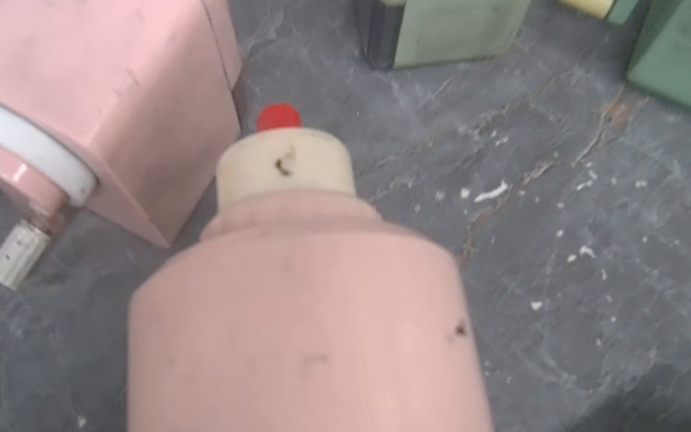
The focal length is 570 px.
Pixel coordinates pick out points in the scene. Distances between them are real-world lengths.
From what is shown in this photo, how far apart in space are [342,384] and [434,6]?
0.514 ft

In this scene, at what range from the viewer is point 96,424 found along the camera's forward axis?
0.184 m

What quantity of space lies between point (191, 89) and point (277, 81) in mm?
72

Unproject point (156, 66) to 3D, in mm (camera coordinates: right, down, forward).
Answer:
(-48, -36, 144)

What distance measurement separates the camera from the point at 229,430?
6.9cm

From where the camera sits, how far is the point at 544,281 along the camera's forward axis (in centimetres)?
20.6

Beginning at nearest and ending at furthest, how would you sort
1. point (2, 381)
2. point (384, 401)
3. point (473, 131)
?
point (384, 401) → point (2, 381) → point (473, 131)

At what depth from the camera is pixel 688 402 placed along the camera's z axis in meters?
0.194

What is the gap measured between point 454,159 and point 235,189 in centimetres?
14.0

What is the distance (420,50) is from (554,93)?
0.058 metres

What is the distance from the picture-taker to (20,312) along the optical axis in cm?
19.5

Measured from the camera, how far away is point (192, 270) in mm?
78

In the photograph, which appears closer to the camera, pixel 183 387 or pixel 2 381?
pixel 183 387

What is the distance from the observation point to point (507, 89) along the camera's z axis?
0.763ft

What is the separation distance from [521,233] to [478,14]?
75 mm

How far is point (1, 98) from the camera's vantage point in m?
0.135

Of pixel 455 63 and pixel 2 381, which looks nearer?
pixel 2 381

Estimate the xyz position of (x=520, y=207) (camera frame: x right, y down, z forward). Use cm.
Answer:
(6.4, -0.3, 21.5)

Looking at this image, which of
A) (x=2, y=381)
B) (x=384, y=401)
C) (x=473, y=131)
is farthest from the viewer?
(x=473, y=131)

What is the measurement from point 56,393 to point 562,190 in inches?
7.50

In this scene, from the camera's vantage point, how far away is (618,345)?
0.199 meters

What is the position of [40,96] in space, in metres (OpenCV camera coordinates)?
(-0.074, -0.027, 0.135)

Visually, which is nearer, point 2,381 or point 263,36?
point 2,381
